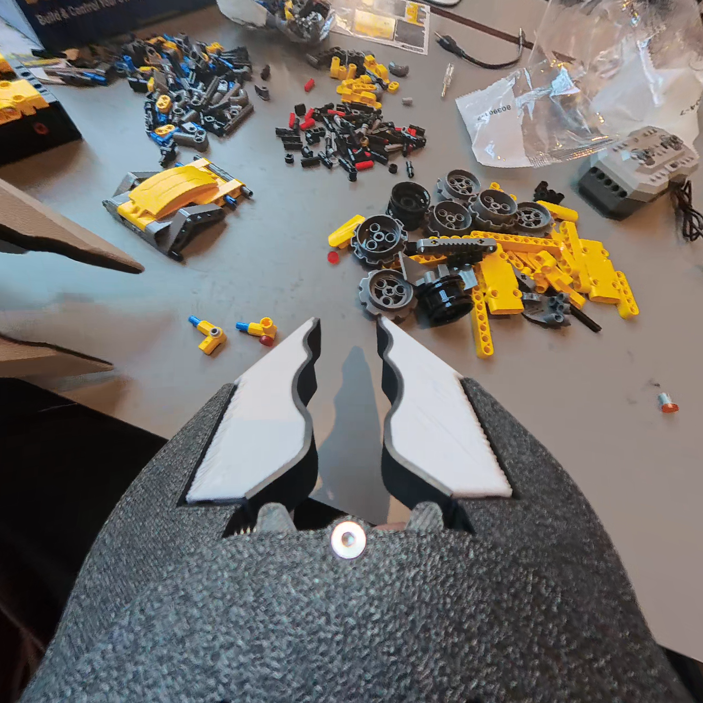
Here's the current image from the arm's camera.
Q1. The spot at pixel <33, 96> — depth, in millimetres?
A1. 190 millimetres, roughly.

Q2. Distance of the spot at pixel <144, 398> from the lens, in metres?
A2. 0.160 metres.

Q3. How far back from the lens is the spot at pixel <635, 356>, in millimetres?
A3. Maybe 214 millimetres.

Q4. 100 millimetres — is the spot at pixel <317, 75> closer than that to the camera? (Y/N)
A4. N

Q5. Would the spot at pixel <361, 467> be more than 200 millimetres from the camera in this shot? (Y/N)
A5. N

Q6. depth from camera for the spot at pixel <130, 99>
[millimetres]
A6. 249 millimetres from the camera.

